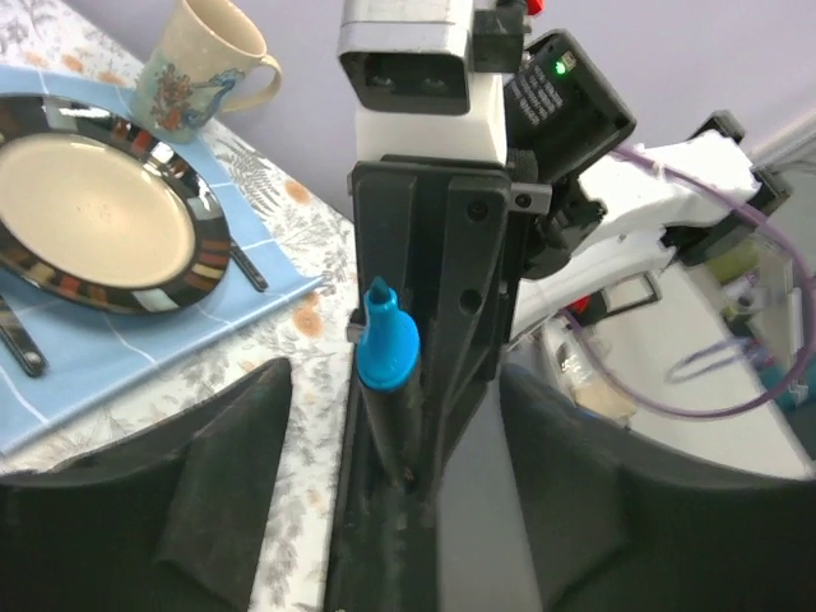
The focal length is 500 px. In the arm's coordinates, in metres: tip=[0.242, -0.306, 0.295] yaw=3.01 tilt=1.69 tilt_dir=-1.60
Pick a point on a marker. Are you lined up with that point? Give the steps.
Marker: at (389, 341)
Going straight down, the gripper lands at: (393, 371)
Error right in the picture ≈ -0.014 m
Error up in the picture ≈ -0.008 m (measured in the arm's xy plane; from this camera angle, the point appears above the landing spot)
Picture right, in the arm's axes = (cos(yaw), sin(yaw)) = (cos(3.01), sin(3.01)) = (-0.991, 0.131)
Picture up, in the arm's axes = (-sin(yaw), cos(yaw)) = (-0.131, -0.991)
Move = error right * picture right + error up * picture up = -0.014 * (-0.991, 0.131) + (-0.008) * (-0.131, -0.991) = (0.015, 0.006) m
Goal = tip + move = (0.242, -0.306) + (0.015, 0.006) = (0.257, -0.300) m
Distance to move = sqrt(0.015^2 + 0.006^2) = 0.016 m
Lined up (within 0.02 m)? 0.016 < 0.02, so yes
